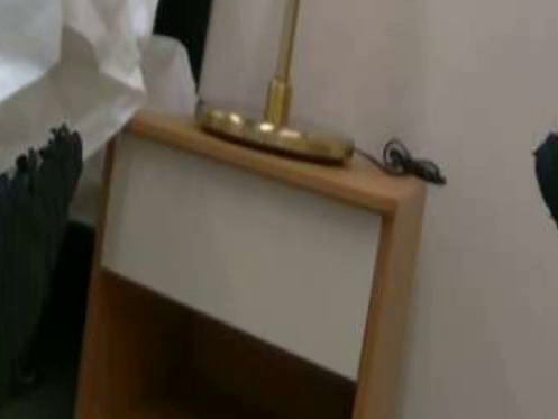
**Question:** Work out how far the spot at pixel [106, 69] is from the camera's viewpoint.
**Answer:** 65.4 cm

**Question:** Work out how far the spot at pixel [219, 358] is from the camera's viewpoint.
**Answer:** 103.5 cm

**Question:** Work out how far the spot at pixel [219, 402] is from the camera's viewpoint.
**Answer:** 98.7 cm

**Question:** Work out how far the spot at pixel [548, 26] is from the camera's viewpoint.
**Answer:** 91.7 cm

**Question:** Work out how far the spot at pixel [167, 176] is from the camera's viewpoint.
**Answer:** 70.0 cm

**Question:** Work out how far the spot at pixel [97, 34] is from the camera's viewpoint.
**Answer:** 62.3 cm

